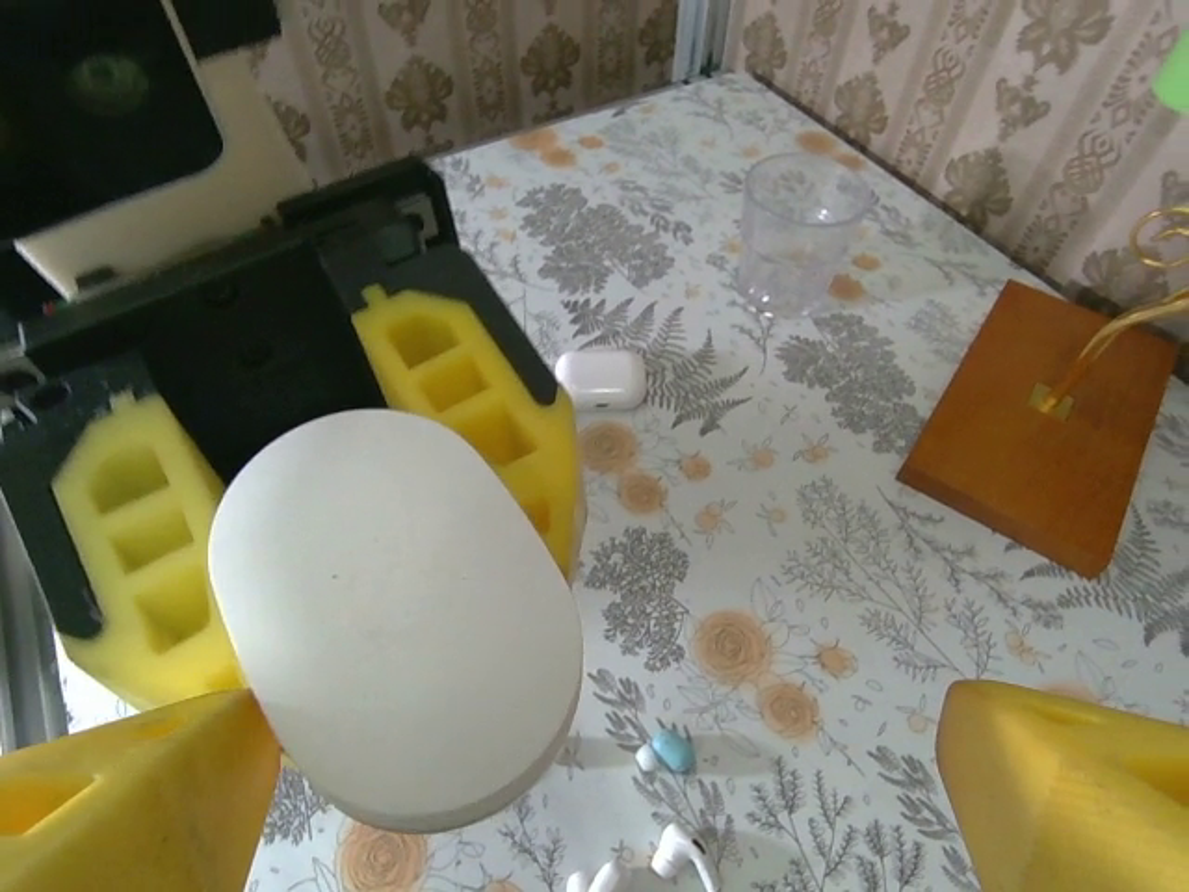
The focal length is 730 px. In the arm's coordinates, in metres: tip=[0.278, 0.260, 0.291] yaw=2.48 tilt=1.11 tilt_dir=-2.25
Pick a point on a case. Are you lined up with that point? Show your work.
Case: pixel (400, 614)
Spot straight below the gripper: (609, 721)
Error right in the picture ~ -0.026 m
Error up in the picture ~ 0.009 m
Picture right, in the arm's axes = (cos(yaw), sin(yaw)) = (cos(2.48), sin(2.48)) = (-0.789, 0.614)
Picture up, in the arm's axes = (-sin(yaw), cos(yaw)) = (-0.614, -0.789)
Move = error right * picture right + error up * picture up = -0.026 * (-0.789, 0.614) + 0.009 * (-0.614, -0.789) = (0.015, -0.023) m
Target = tip + move = (0.278, 0.260) + (0.015, -0.023) = (0.293, 0.237) m
Length of the move = sqrt(0.015**2 + (-0.023)**2) = 0.027 m
Lined up (within 0.02 m)? 0.027 >= 0.02, so no
